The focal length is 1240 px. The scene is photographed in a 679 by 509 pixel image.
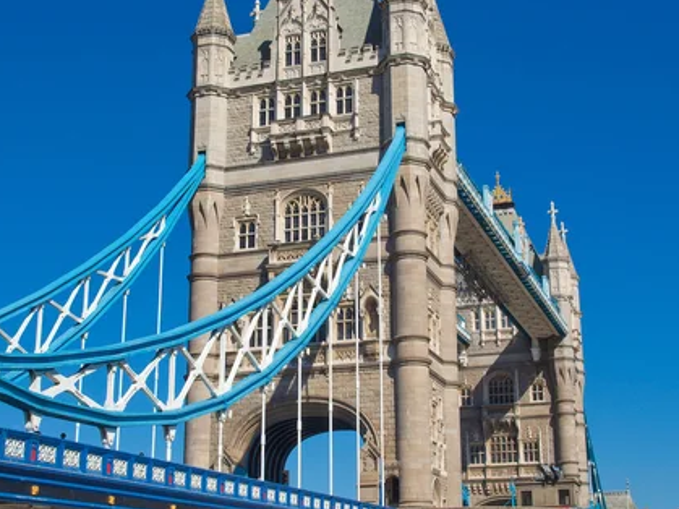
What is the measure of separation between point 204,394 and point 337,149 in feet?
33.6

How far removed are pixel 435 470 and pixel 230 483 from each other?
16650 mm

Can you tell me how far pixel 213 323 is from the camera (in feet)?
104

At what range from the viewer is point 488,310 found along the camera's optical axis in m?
77.4

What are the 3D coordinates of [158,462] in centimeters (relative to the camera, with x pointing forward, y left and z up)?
(2531, 370, -424)

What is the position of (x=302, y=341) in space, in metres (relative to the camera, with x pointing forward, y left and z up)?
(37.43, 1.12, -2.61)

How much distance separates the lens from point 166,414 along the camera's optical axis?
91.5 ft

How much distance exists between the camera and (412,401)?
137ft

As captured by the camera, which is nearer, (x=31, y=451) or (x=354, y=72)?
(x=31, y=451)

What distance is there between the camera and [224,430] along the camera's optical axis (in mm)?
44332

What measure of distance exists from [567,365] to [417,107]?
1245 inches

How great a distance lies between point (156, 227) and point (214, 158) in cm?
412

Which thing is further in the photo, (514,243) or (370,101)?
(514,243)

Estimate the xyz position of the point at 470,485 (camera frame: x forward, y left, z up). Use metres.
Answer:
(72.82, -7.68, -13.50)

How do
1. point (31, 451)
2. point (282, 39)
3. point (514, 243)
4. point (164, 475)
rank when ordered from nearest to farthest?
point (31, 451) → point (164, 475) → point (282, 39) → point (514, 243)

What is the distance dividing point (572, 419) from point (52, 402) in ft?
170

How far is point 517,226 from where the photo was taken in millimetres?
74906

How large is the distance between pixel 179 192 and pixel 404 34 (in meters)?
10.1

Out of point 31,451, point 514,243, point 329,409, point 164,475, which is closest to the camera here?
point 31,451

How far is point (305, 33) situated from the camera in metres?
47.9

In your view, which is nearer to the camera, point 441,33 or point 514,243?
point 441,33

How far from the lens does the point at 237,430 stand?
44272mm

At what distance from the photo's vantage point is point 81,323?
122ft
